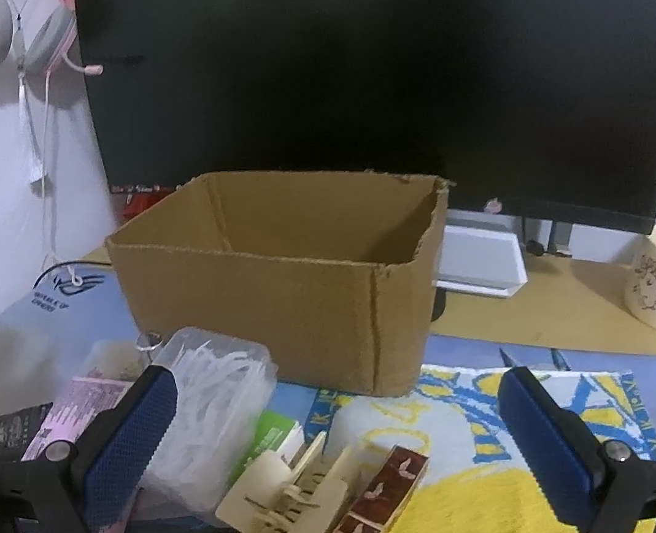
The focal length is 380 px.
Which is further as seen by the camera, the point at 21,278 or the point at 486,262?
the point at 21,278

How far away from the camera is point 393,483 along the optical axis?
0.554 ft

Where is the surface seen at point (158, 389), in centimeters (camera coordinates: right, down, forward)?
(-4.6, 3.4, 9.2)

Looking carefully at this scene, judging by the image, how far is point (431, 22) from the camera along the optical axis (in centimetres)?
23.6

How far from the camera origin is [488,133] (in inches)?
10.73

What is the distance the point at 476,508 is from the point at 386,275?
0.463 ft

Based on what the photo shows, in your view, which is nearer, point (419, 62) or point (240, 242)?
point (419, 62)

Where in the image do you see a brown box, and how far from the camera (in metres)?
(375, 509), 0.156 metres

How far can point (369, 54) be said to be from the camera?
266 mm

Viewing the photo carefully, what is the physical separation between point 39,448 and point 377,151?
0.333m

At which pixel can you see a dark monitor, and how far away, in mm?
(375,35), 256 mm

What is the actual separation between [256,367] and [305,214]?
207mm

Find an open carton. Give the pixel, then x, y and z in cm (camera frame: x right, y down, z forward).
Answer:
(277,275), at (-2.7, 0.5, 20.4)

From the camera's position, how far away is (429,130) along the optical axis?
28.8 cm

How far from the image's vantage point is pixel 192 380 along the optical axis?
0.166 meters

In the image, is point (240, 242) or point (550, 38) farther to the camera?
point (240, 242)

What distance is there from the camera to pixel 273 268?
20.2cm

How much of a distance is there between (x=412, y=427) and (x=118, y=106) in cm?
43.2

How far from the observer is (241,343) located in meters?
0.185

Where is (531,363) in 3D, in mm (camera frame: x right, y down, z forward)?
(163, 78, 265)
